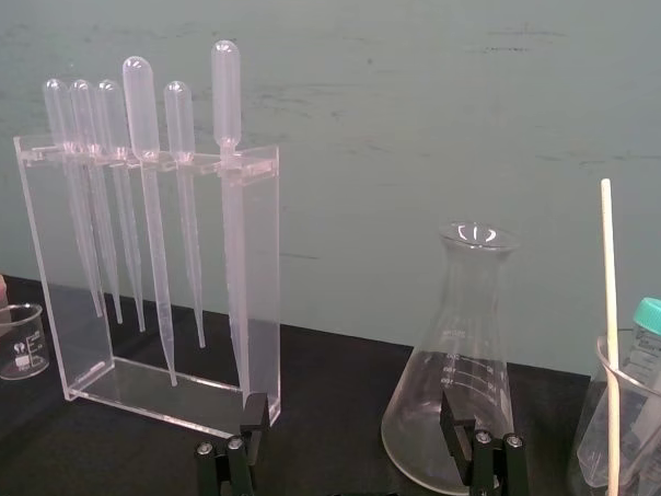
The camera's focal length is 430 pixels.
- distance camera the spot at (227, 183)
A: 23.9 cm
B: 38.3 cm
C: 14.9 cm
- A
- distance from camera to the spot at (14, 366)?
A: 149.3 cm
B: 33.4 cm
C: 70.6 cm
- B
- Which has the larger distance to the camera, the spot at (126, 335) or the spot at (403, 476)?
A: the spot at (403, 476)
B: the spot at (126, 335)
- B
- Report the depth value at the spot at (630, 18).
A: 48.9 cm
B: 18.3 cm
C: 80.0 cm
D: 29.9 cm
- A
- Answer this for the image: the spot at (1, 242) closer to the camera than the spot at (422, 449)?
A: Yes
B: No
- B
